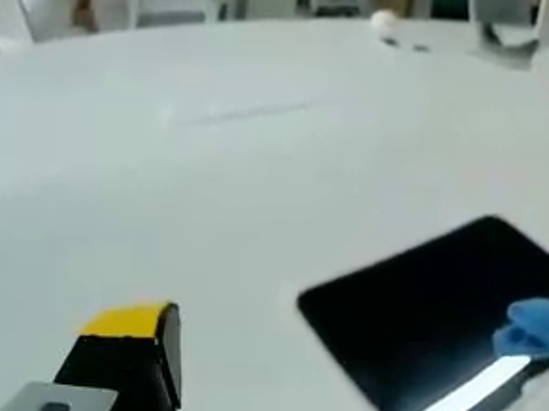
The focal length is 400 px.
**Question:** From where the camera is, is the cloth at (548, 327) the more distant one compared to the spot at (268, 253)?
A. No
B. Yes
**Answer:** A

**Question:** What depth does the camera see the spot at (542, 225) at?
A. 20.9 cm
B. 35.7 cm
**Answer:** B

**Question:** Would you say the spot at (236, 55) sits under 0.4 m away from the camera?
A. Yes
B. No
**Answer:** B

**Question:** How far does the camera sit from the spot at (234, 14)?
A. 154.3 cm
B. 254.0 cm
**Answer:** B

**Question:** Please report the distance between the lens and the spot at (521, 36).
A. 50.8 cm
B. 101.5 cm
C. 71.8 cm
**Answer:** B

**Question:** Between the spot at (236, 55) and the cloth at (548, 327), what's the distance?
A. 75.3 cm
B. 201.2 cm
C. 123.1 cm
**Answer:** A

